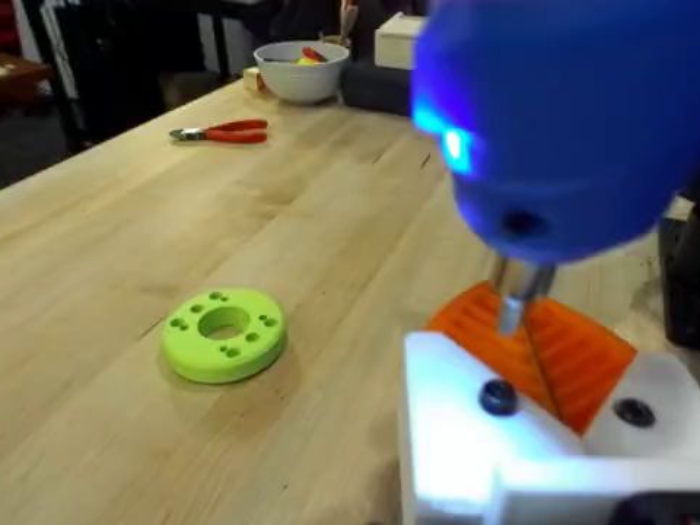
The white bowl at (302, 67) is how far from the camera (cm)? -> 80.6 centimetres, roughly.
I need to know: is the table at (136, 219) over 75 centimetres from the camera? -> Nope
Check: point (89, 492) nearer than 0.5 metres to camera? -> Yep
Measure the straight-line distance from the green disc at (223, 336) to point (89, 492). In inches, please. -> About 5.4 inches apart.
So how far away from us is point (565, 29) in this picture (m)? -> About 0.063 metres from the camera.
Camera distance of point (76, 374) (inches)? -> Roughly 15.3 inches.
